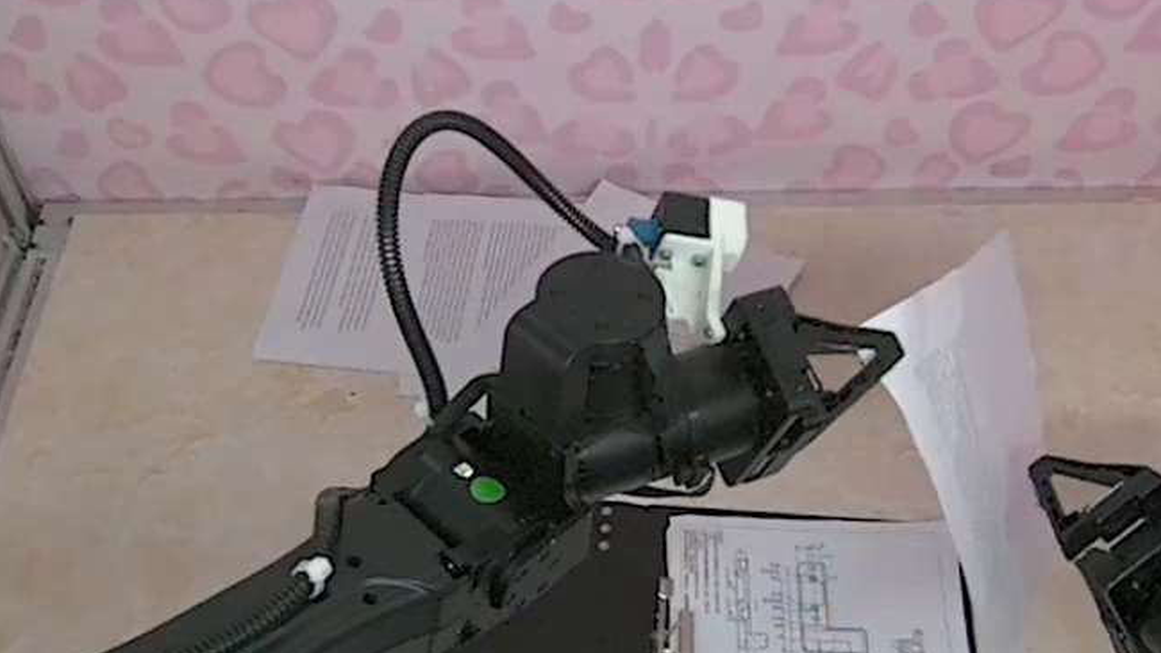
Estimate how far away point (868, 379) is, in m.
0.68
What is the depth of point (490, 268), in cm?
118.1
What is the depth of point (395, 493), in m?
0.57
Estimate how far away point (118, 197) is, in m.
1.27
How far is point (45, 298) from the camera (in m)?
1.19
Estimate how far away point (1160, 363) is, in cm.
112.1
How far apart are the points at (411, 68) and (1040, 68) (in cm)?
54.5
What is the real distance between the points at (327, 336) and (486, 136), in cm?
50.7
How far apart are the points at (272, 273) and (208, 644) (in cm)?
72.7
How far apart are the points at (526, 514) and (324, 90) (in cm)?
69.6
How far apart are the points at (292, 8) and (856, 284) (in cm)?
53.7
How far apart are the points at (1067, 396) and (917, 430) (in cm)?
45.8
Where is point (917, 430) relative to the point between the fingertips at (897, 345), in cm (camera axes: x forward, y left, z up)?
-0.6, -0.9, -4.5
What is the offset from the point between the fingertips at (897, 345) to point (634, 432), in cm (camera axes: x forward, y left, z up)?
-8.2, 14.1, -3.9
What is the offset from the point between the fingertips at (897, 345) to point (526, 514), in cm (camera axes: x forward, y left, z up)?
-12.8, 18.9, -7.0
